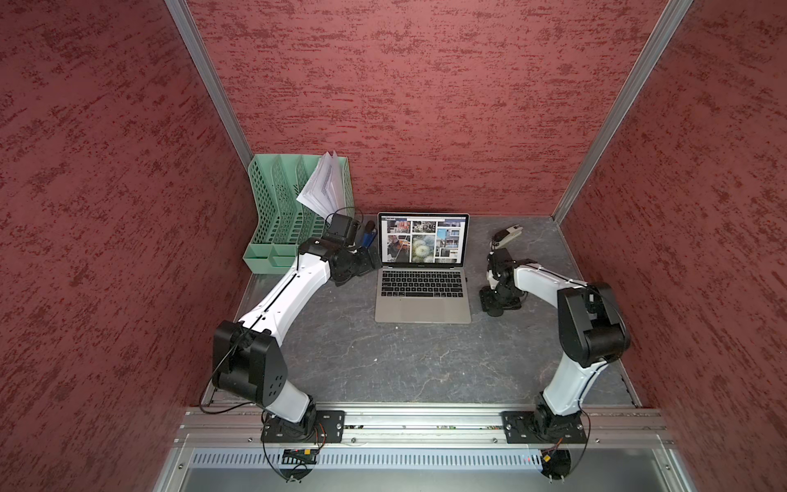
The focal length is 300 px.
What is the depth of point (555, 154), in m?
1.045
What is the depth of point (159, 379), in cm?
68.3
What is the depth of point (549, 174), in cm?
110.9
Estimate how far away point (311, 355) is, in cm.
87.3
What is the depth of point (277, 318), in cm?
46.4
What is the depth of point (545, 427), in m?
0.671
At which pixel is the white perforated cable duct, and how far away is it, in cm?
(435, 458), 71.9 cm
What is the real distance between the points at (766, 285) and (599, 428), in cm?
48.7
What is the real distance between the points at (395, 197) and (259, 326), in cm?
83.0
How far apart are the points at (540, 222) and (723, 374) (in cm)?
71.5
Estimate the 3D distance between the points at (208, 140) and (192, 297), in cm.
44.7
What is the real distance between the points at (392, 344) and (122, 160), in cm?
76.7
